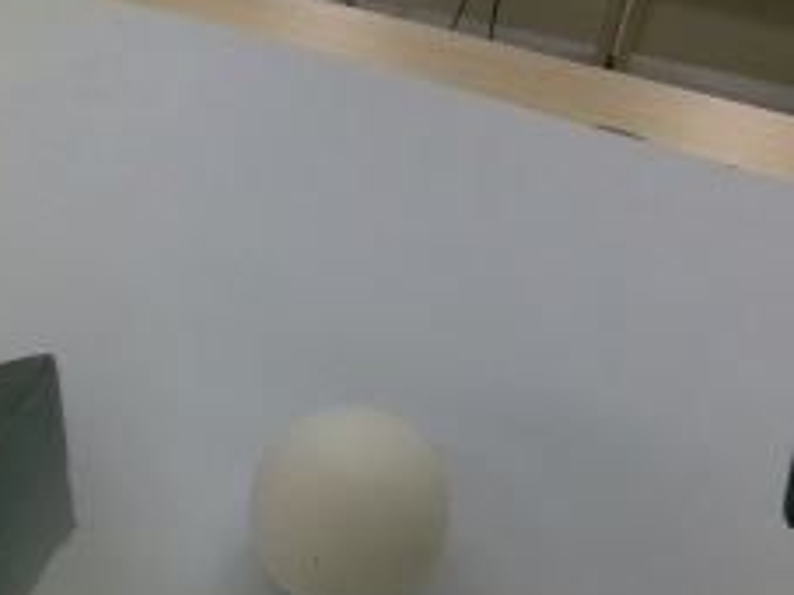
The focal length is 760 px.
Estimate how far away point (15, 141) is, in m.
0.280
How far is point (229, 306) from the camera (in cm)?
22.3
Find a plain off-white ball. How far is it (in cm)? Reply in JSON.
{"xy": [348, 509], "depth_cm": 13.9}
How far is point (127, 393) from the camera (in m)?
0.198
